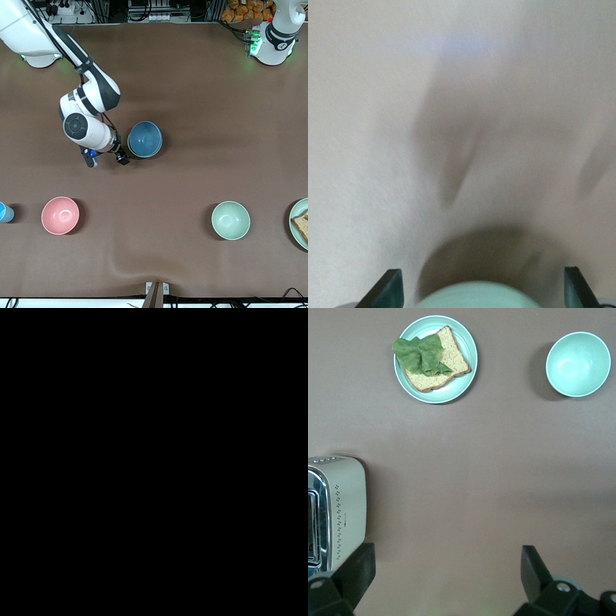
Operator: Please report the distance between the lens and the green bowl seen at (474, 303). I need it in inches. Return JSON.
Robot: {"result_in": 6.2}
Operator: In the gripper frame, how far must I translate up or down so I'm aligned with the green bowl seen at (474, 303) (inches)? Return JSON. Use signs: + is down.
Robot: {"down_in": 0.7}
